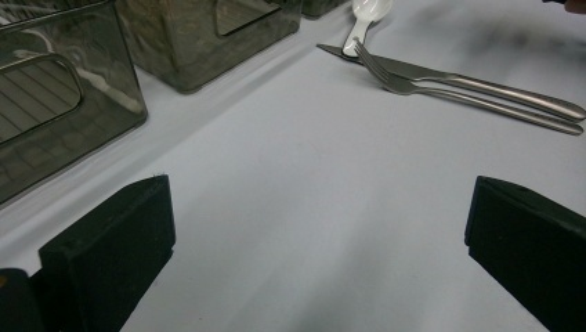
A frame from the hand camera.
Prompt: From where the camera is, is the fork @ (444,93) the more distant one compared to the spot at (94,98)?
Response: yes

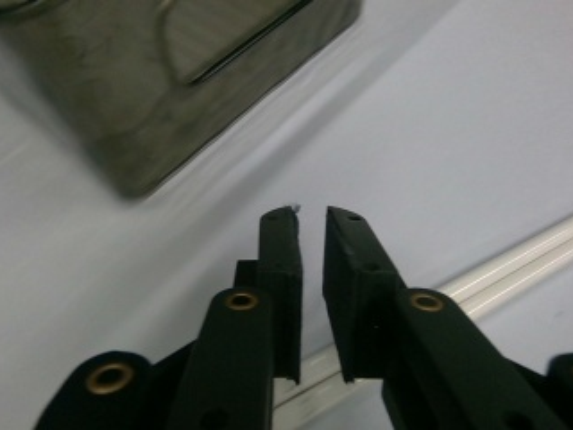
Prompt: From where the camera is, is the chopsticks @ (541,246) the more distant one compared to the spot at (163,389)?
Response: yes

